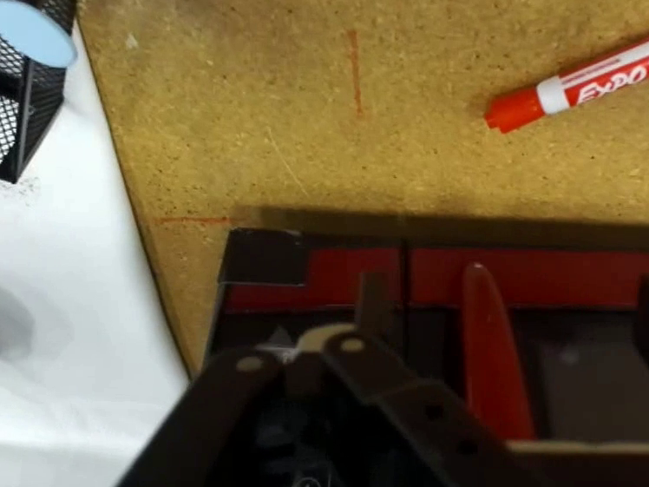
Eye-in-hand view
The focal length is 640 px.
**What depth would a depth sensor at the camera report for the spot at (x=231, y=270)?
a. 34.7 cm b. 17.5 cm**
a

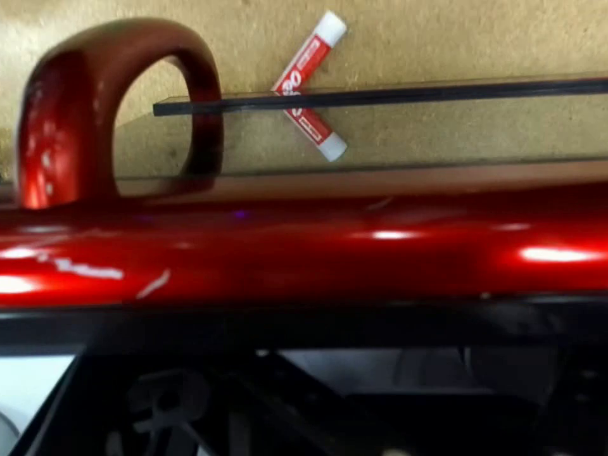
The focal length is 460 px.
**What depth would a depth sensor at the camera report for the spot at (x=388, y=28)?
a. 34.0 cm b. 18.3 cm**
a

